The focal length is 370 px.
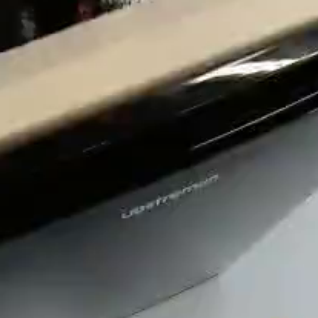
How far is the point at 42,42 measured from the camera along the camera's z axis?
21.5cm

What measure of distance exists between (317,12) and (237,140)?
0.08 meters

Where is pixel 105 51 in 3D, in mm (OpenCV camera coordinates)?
(-29, -55, 215)

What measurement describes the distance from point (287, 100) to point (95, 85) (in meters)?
0.11

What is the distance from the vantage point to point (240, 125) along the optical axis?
22.1 cm

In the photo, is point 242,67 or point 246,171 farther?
point 246,171

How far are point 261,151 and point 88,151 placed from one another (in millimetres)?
117

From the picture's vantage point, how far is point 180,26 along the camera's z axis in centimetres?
22.6

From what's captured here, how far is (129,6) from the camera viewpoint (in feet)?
0.76

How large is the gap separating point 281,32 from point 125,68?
0.288 ft

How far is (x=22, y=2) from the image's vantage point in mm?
230

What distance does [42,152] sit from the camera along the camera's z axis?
18.9cm

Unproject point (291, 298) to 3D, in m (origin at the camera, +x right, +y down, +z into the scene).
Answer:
(0.350, 0.364, 0.937)

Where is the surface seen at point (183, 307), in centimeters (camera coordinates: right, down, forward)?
(6.8, 37.6, 88.7)

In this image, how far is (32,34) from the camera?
0.22 metres

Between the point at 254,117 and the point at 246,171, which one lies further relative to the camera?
the point at 246,171

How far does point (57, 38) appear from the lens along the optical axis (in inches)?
8.54

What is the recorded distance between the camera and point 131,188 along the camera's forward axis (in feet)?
0.68

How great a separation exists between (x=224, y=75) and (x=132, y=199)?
81mm

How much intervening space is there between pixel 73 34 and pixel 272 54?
0.354 feet
